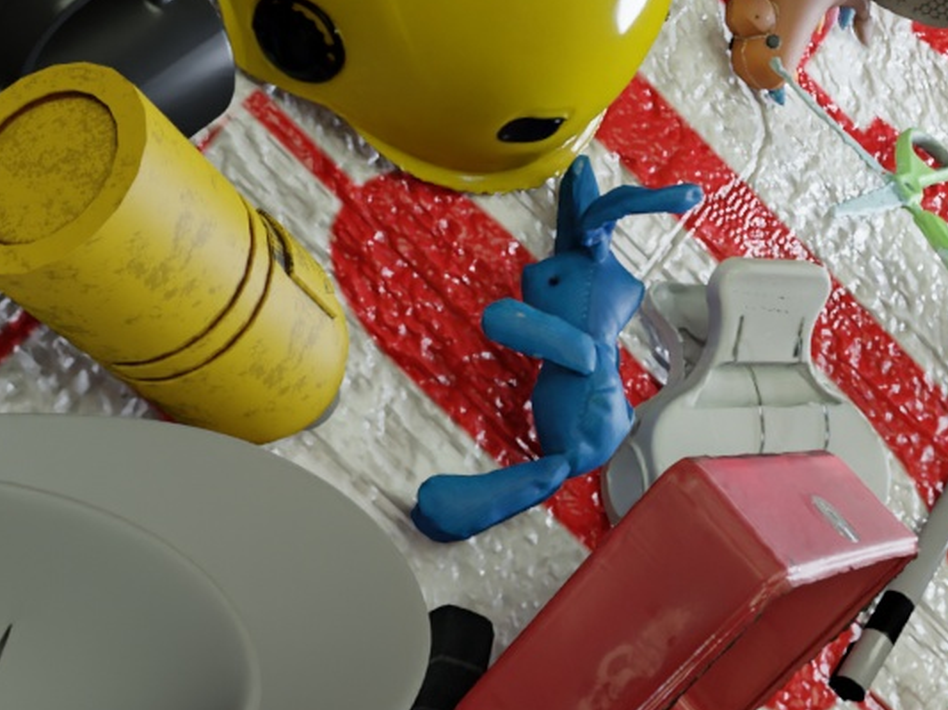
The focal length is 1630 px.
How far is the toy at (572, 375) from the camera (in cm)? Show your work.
Edge pixels: (588, 157), (448, 542)
Real span ≈ 15.5 cm
Span in pixels = √((588 - 448)² + (542 - 157)²) = 410 px
Distance = focal length · real span / span in pixels = 1630 · 15.5 / 410 = 61.6 cm
